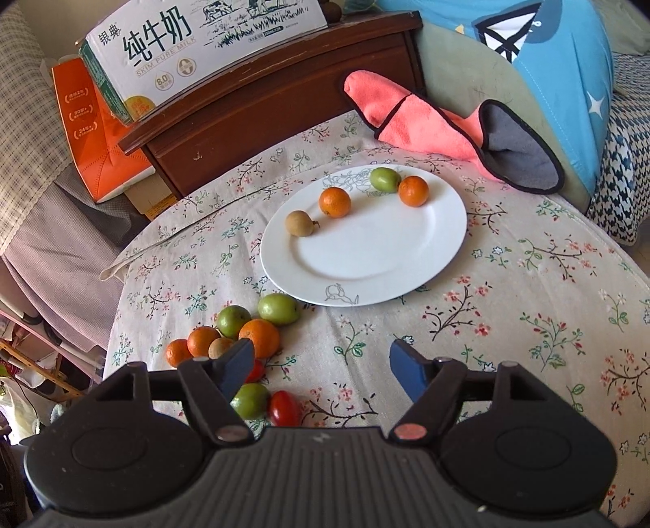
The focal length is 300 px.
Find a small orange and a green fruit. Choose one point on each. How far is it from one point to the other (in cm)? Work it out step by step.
Small orange: pixel (265, 336), depth: about 22.8 cm
Green fruit: pixel (278, 308), depth: about 24.2 cm
Difference in the image plane: about 2.2 cm
Depth difference = 24.2 - 22.8 = 1.4 cm
Straight-line distance = sqrt(difference in the image plane^2 + depth difference^2) = sqrt(2.2^2 + 1.4^2) = 2.6 cm
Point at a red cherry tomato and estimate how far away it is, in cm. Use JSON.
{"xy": [285, 413], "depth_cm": 18.8}
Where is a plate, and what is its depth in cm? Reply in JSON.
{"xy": [371, 255], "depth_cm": 26.8}
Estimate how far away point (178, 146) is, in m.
0.396
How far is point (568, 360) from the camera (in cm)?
15.1
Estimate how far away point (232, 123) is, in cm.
39.6
